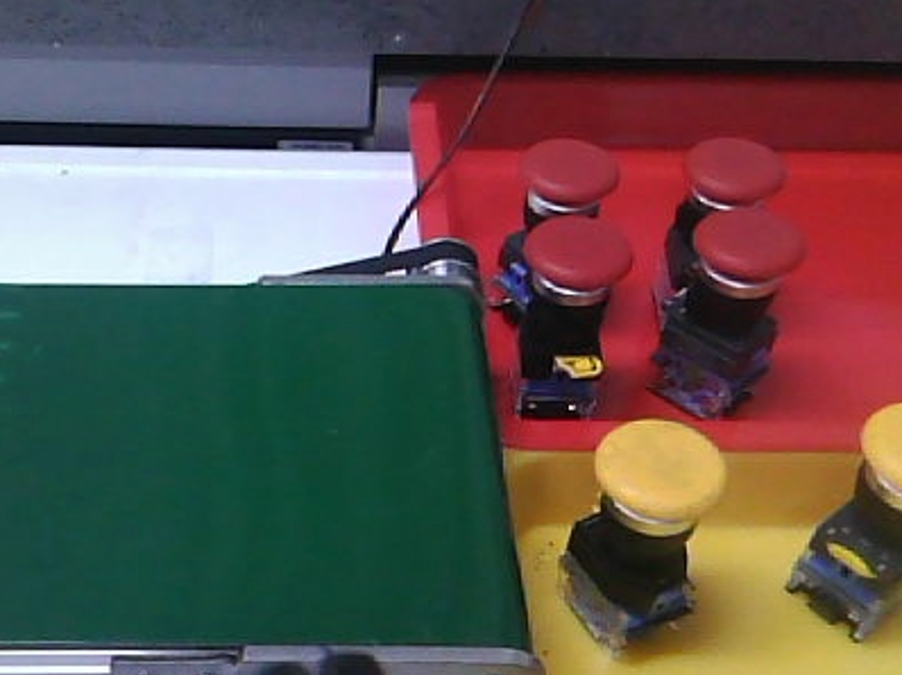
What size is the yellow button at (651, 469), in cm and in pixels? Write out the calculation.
Actual size: about 3.6 cm
Opposite edges: (594, 462), (724, 480)
Apparent size = sqrt((724 - 594)^2 + (480 - 462)^2) = 131 px
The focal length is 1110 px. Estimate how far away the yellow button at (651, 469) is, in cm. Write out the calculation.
Depth = focal length * actual size / apparent size = 1110 * 3.6 / 131 = 30.5 cm
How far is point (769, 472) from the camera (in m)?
0.394
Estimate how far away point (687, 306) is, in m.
0.420
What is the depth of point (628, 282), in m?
0.502
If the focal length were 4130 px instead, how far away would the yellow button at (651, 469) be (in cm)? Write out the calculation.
Depth = focal length * actual size / apparent size = 4130 * 3.6 / 131 = 113.5 cm
